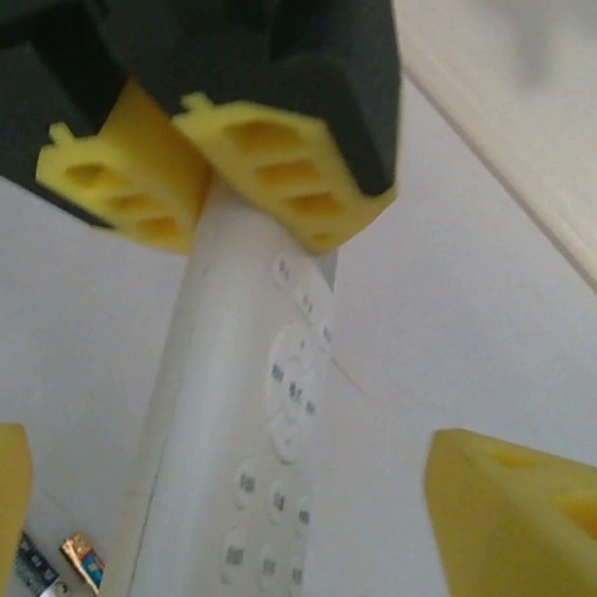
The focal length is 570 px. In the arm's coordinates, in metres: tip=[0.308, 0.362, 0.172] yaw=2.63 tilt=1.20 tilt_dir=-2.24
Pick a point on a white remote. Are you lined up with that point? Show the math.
White remote: pixel (215, 516)
Going straight down, the gripper lands at: (228, 453)
Error right in the picture ≈ -0.006 m
Error up in the picture ≈ -0.012 m
Picture right, in the arm's axes = (cos(yaw), sin(yaw)) = (cos(2.63), sin(2.63)) = (-0.872, 0.490)
Picture up, in the arm's axes = (-sin(yaw), cos(yaw)) = (-0.490, -0.872)
Move = error right × picture right + error up × picture up = -0.006 × (-0.872, 0.490) + (-0.012) × (-0.490, -0.872) = (0.011, 0.008) m
New position = tip + move = (0.308, 0.362) + (0.011, 0.008) = (0.319, 0.370) m
Length of the move = √(0.011² + 0.008²) = 0.014 m
Lined up (within 0.02 m)? 0.014 < 0.02, so yes
